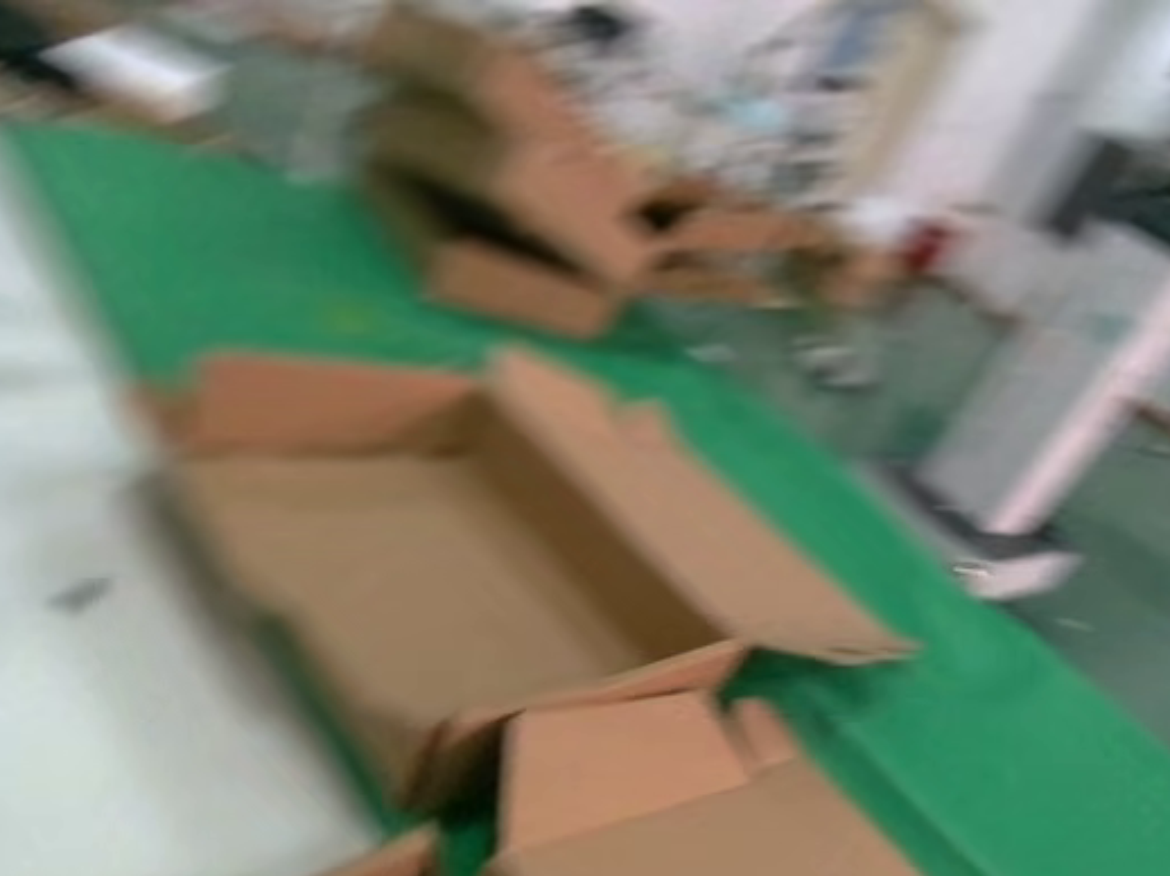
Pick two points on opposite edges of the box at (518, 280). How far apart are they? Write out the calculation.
Actual span ≈ 22.7 cm
Edges: (385, 221), (612, 322)
Apparent span = √((612 - 385)² + (322 - 221)²) = 248 px
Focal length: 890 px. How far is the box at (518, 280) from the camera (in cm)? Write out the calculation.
Distance = focal length · actual span / apparent span = 890 · 22.7 / 248 = 81.5 cm
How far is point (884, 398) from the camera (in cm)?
424.1
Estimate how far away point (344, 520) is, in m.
0.463
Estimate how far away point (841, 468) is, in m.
0.863
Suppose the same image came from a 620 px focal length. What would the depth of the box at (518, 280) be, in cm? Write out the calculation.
Distance = focal length · actual span / apparent span = 620 · 22.7 / 248 = 56.8 cm
